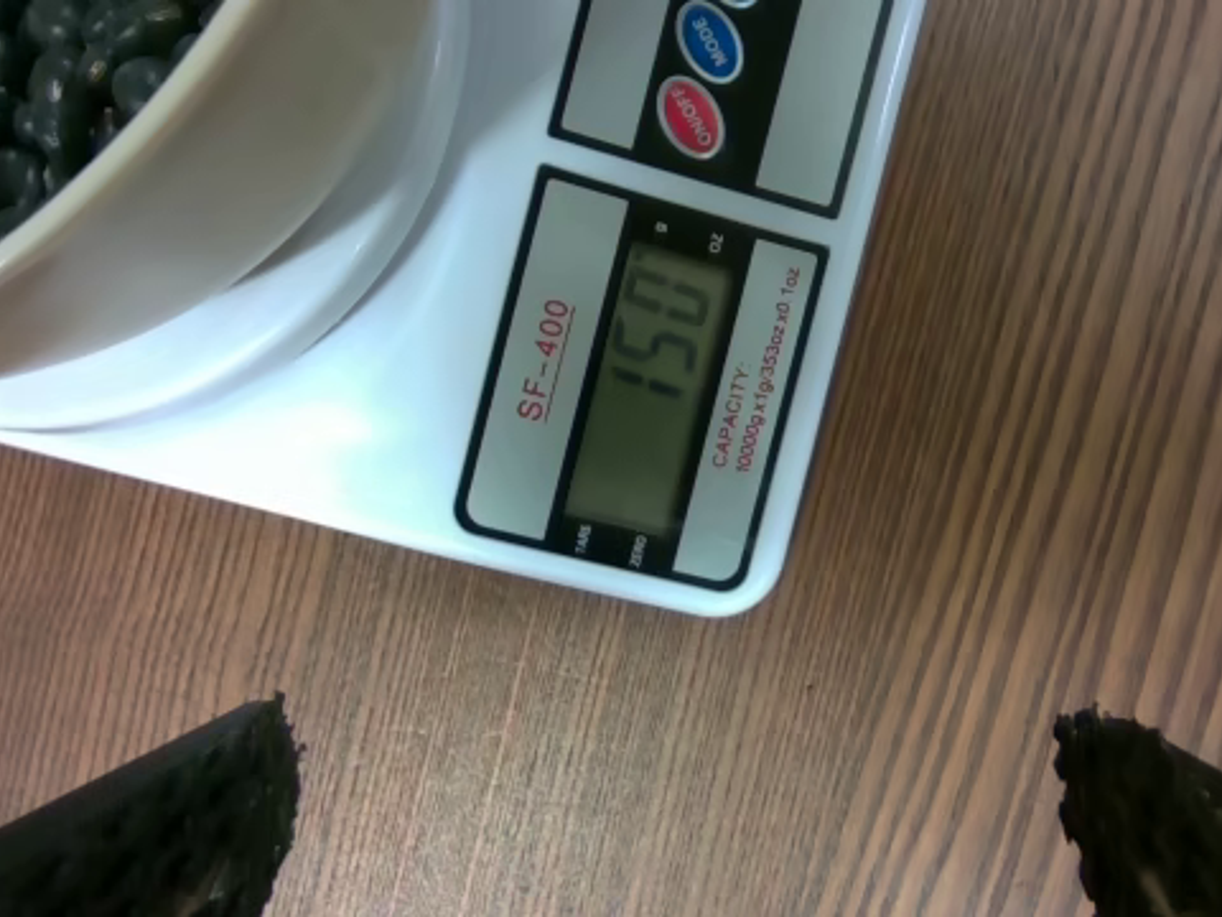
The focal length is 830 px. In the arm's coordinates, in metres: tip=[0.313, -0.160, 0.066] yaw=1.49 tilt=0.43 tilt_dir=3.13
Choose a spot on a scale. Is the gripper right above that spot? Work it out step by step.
Scale: at (586, 238)
Going straight down, the gripper lands at: (705, 630)
Gap right in the picture ≈ -0.022 m
Gap up in the picture ≈ 0.073 m
Picture right, in the arm's axes = (cos(yaw), sin(yaw)) = (cos(1.49), sin(1.49)) = (0.081, 0.997)
Picture up, in the arm's axes = (-sin(yaw), cos(yaw)) = (-0.997, 0.081)
Move = gap right · picture right + gap up · picture up = -0.022 · (0.081, 0.997) + 0.073 · (-0.997, 0.081) = (-0.075, -0.016) m
Goal = tip + move = (0.313, -0.160) + (-0.075, -0.016) = (0.238, -0.176) m
Length of the move = √((-0.075)² + (-0.016)²) = 0.077 m
Lined up (within 0.02 m)? 0.077 ≥ 0.02, so no
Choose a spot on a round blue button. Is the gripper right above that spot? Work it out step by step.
Round blue button: at (711, 49)
Going straight down, the gripper lands at: (705, 630)
Gap right in the picture ≈ 0.000 m
Gap up in the picture ≈ 0.108 m
Picture right, in the arm's axes = (cos(yaw), sin(yaw)) = (cos(1.49), sin(1.49)) = (0.081, 0.997)
Picture up, in the arm's axes = (-sin(yaw), cos(yaw)) = (-0.997, 0.081)
Move = gap right · picture right + gap up · picture up = 0.000 · (0.081, 0.997) + 0.108 · (-0.997, 0.081) = (-0.108, 0.009) m
Goal = tip + move = (0.313, -0.160) + (-0.108, 0.009) = (0.205, -0.151) m
Length of the move = √((-0.108)² + 0.009²) = 0.108 m
Lined up (within 0.02 m)? 0.108 ≥ 0.02, so no
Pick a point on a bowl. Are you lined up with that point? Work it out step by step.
Bowl: at (220, 169)
Going straight down, the gripper lands at: (705, 630)
Gap right in the picture ≈ -0.045 m
Gap up in the picture ≈ 0.063 m
Picture right, in the arm's axes = (cos(yaw), sin(yaw)) = (cos(1.49), sin(1.49)) = (0.081, 0.997)
Picture up, in the arm's axes = (-sin(yaw), cos(yaw)) = (-0.997, 0.081)
Move = gap right · picture right + gap up · picture up = -0.045 · (0.081, 0.997) + 0.063 · (-0.997, 0.081) = (-0.066, -0.040) m
Goal = tip + move = (0.313, -0.160) + (-0.066, -0.040) = (0.247, -0.200) m
Length of the move = √((-0.066)² + (-0.040)²) = 0.077 m
Lined up (within 0.02 m)? 0.077 ≥ 0.02, so no
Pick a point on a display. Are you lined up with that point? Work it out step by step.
Display: at (673, 309)
Going straight down, the gripper lands at: (705, 630)
Gap right in the picture ≈ -0.006 m
Gap up in the picture ≈ 0.061 m
Picture right, in the arm's axes = (cos(yaw), sin(yaw)) = (cos(1.49), sin(1.49)) = (0.081, 0.997)
Picture up, in the arm's axes = (-sin(yaw), cos(yaw)) = (-0.997, 0.081)
Move = gap right · picture right + gap up · picture up = -0.006 · (0.081, 0.997) + 0.061 · (-0.997, 0.081) = (-0.061, -0.001) m
Goal = tip + move = (0.313, -0.160) + (-0.061, -0.001) = (0.252, -0.161) m
Length of the move = √((-0.061)² + (-0.001)²) = 0.061 m
Lined up (within 0.02 m)? 0.061 ≥ 0.02, so no
